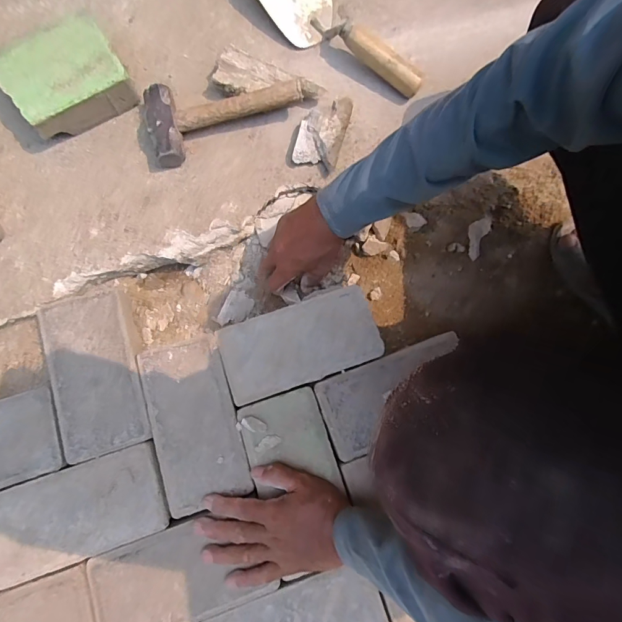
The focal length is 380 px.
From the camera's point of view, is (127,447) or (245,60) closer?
(127,447)

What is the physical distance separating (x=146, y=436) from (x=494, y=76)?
52.4cm

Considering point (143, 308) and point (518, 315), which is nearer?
point (143, 308)

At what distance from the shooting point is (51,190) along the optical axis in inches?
20.24

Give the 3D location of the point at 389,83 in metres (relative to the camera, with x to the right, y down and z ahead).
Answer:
(0.115, -0.334, 0.563)

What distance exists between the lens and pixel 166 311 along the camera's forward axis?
21.82 inches

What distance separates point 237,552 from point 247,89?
1.947 feet

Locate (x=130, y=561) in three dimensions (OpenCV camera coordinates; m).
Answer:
(-0.212, 0.293, 0.449)

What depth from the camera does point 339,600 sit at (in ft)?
1.510

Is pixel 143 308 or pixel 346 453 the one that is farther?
pixel 143 308

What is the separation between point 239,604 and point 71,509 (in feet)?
0.747

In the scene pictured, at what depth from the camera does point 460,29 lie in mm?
602

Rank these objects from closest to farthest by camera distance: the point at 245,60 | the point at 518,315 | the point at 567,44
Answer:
the point at 567,44, the point at 245,60, the point at 518,315

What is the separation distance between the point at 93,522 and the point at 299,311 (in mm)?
355

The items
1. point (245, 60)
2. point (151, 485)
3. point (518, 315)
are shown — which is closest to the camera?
point (151, 485)

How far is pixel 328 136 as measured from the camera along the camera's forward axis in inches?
21.01

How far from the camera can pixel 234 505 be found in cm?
45.1

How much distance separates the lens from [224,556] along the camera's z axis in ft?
1.479

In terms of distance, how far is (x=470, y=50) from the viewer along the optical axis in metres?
0.596

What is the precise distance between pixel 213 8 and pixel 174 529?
2.326 feet

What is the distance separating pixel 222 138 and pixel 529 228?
0.504 metres

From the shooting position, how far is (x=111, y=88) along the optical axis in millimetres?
477

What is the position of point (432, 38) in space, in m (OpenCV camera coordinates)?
(0.186, -0.418, 0.588)
